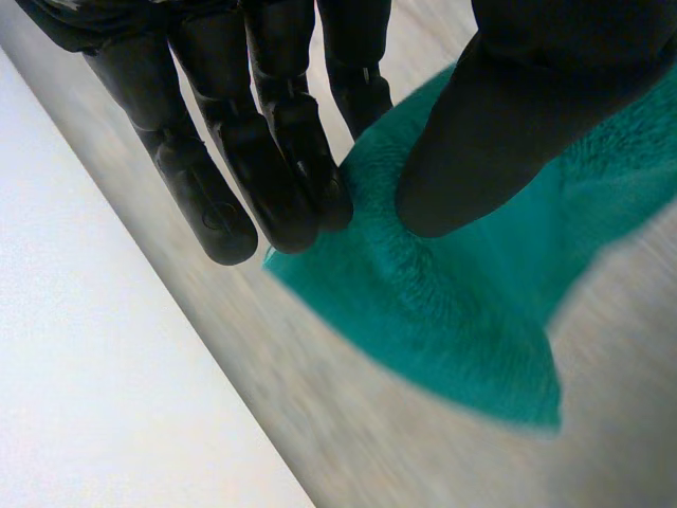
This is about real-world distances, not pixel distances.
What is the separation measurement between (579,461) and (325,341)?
13.91 inches

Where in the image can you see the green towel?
(465, 318)

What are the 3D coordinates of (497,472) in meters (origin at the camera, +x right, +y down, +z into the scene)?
(0.201, 0.274, 0.524)

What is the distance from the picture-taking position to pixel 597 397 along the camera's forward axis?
509 millimetres

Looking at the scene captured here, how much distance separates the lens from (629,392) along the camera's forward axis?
0.502 meters

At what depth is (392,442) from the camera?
22.01 inches

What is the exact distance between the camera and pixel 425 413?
1.818 feet

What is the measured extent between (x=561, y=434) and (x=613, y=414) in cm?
6.6

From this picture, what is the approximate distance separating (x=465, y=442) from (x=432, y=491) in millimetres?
78

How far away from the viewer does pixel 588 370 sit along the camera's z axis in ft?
1.691

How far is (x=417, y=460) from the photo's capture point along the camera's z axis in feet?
1.799

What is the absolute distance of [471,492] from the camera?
52.8 centimetres

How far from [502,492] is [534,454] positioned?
0.063m

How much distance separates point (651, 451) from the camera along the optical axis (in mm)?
489

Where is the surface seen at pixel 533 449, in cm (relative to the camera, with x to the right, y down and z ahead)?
(24.4, 24.1, 51.8)
